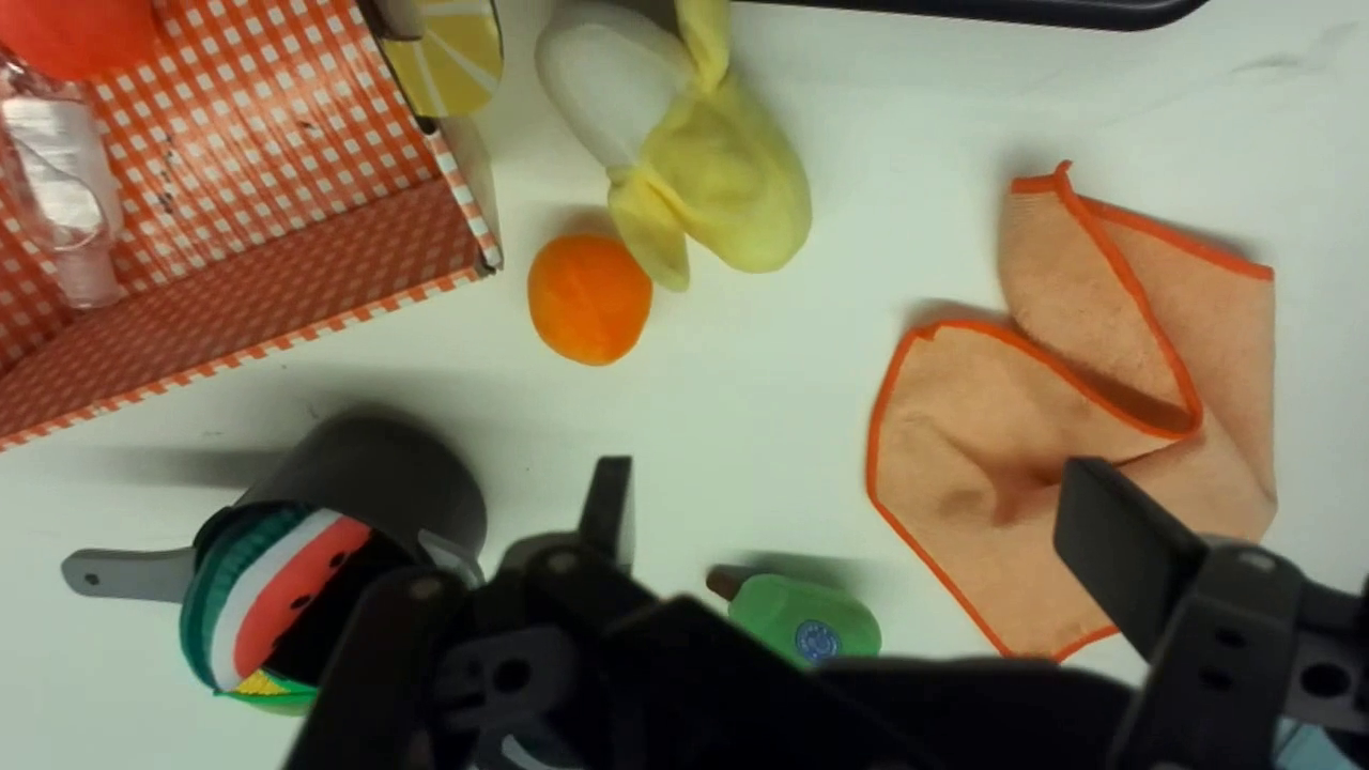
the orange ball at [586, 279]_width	5.2 centimetres
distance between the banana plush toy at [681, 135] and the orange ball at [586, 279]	7.6 centimetres
